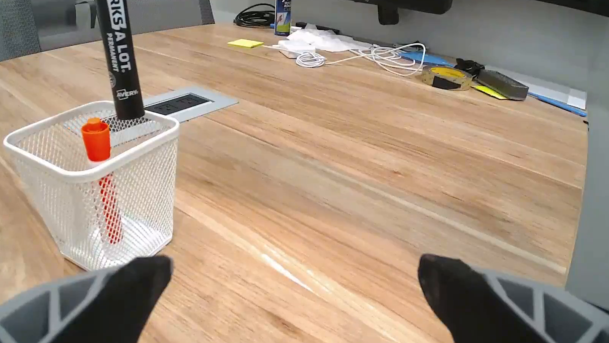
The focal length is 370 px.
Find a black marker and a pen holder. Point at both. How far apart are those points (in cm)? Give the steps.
Black marker: at (117, 26), depth ≈ 21.9 cm
Pen holder: at (151, 189), depth ≈ 26.6 cm
Difference in the image plane ≈ 10.4 cm
Depth difference = 26.6 − 21.9 = 4.7 cm
Straight-line distance = √(difference in the image plane² + depth difference²) = √(10.4² + 4.7²) = 11.4 cm
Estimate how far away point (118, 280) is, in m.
0.085
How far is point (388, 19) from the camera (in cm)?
113.0
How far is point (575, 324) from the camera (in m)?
0.064
